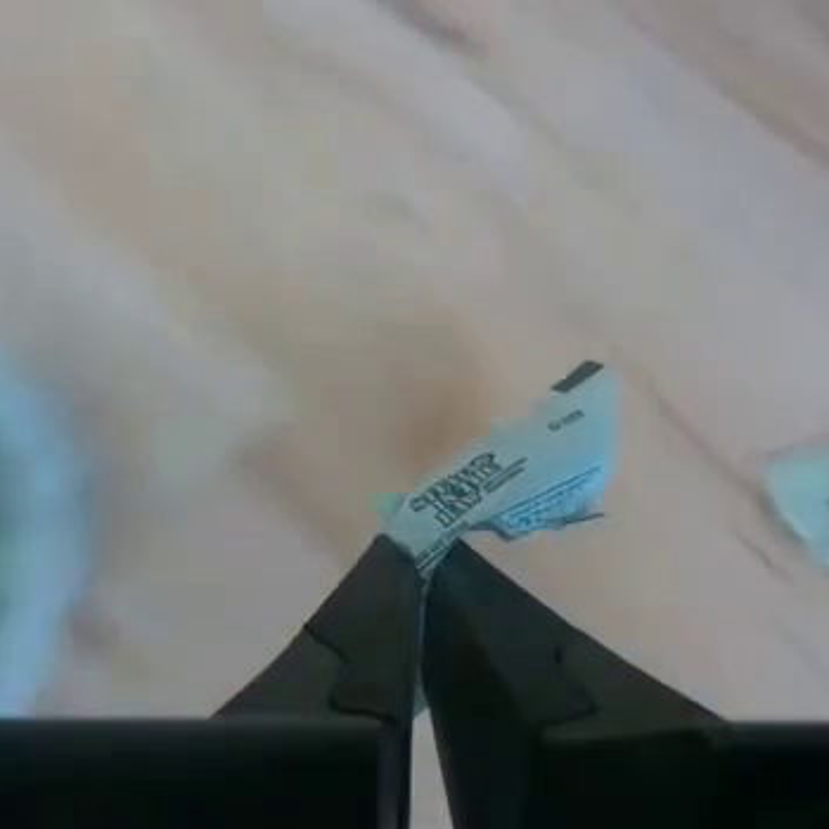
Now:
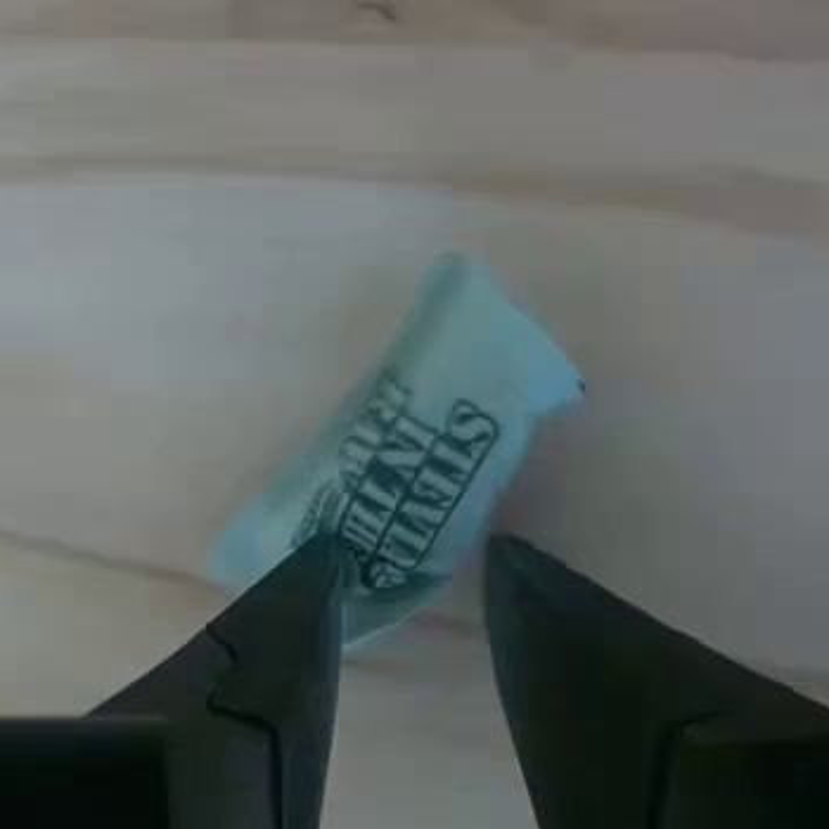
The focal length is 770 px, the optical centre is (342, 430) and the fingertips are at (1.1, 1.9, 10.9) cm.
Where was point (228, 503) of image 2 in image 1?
[801, 439]
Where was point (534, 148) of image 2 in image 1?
out of view
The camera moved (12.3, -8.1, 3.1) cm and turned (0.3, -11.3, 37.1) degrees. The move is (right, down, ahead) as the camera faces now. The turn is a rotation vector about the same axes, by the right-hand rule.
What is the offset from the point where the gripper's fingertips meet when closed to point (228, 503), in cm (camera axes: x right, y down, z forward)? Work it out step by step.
Match in image 1: (801, 439)
Lens distortion: small
Corrected for the turn = (801, 439) rotated by (-0.3, 11.3, -37.1) degrees = (921, 73)
Disparity in x = 921 - 228 = 693 px
Pixels from centre = 921 - 342 = 579 px
Depth = (focal length * move right - pixels from centre * move ahead) / disparity = (770 * 12.3 - 579 * 3.1) / 693 = (9471 - 1794.9) / 693 = 7676.1 / 693 = 11.1 cm
Right of the camera = (x - centre x) * depth / focal length = (228 - 342) * 11.1 / 770 = -1.6 cm
Down from the camera = (y - centre y) * depth / focal length = (503 - 430) * 11.1 / 770 = 1.1 cm
Offset = (right, down, depth) - fingertips = (-1.6, 1.1, 11.1) - (1.1, 1.9, 10.9) = (-2.7, -0.8, 0.2) cm
Between the fingers? maybe
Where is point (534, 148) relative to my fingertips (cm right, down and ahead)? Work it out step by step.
Match in image 1: out of view, so can't triangulate
Depth by eye: about 9.7 cm
Right of the camera = (x - centre x) * depth / focal length = (534 - 342) * 9.7 / 770 = 2.4 cm
Down from the camera = (y - centre y) * depth / focal length = (148 - 430) * 9.7 / 770 = -3.6 cm
Offset = (right, down, depth) - fingertips = (2.4, -3.6, 9.7) - (1.1, 1.9, 10.9) = (1.3, -5.5, -1.2) cm
Between the fingers? no
